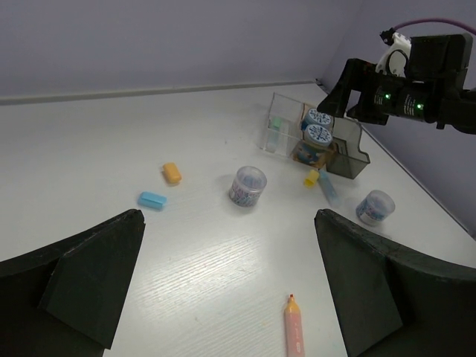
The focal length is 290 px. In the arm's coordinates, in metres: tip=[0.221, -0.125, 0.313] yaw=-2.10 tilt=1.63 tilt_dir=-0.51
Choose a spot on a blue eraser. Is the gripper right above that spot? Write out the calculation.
Blue eraser: pixel (151, 200)
Going straight down, the gripper lands at: (172, 351)
Offset right in the image ~ -0.069 m
Offset up in the image ~ 0.216 m
Image right, in the arm's axes = (cos(yaw), sin(yaw)) = (cos(-2.10), sin(-2.10)) = (-0.505, -0.863)
Image up, in the arm's axes = (-sin(yaw), cos(yaw)) = (0.863, -0.505)
Move = offset right * image right + offset up * image up = -0.069 * (-0.505, -0.863) + 0.216 * (0.863, -0.505) = (0.221, -0.050) m
New position = tip + move = (0.221, -0.125) + (0.221, -0.050) = (0.442, -0.175) m
Distance to move = sqrt(0.221**2 + (-0.050)**2) = 0.227 m
Lined up (within 0.02 m)? 0.227 >= 0.02, so no
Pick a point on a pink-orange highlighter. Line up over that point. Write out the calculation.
Pink-orange highlighter: pixel (294, 342)
Going straight down, the gripper lands at: (172, 351)
Offset right in the image ~ 0.166 m
Offset up in the image ~ 0.019 m
Image right, in the arm's axes = (cos(yaw), sin(yaw)) = (cos(-2.10), sin(-2.10)) = (-0.505, -0.863)
Image up, in the arm's axes = (-sin(yaw), cos(yaw)) = (0.863, -0.505)
Move = offset right * image right + offset up * image up = 0.166 * (-0.505, -0.863) + 0.019 * (0.863, -0.505) = (-0.067, -0.153) m
New position = tip + move = (0.221, -0.125) + (-0.067, -0.153) = (0.154, -0.278) m
Distance to move = sqrt((-0.067)**2 + (-0.153)**2) = 0.167 m
Lined up before moving (within 0.02 m)? 0.167 >= 0.02, so no
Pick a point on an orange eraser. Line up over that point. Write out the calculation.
Orange eraser: pixel (171, 171)
Going straight down, the gripper lands at: (172, 351)
Offset right in the image ~ -0.048 m
Offset up in the image ~ 0.287 m
Image right, in the arm's axes = (cos(yaw), sin(yaw)) = (cos(-2.10), sin(-2.10)) = (-0.505, -0.863)
Image up, in the arm's axes = (-sin(yaw), cos(yaw)) = (0.863, -0.505)
Move = offset right * image right + offset up * image up = -0.048 * (-0.505, -0.863) + 0.287 * (0.863, -0.505) = (0.272, -0.104) m
New position = tip + move = (0.221, -0.125) + (0.272, -0.104) = (0.493, -0.229) m
Distance to move = sqrt(0.272**2 + (-0.104)**2) = 0.291 m
Lined up before moving (within 0.02 m)? 0.291 >= 0.02, so no
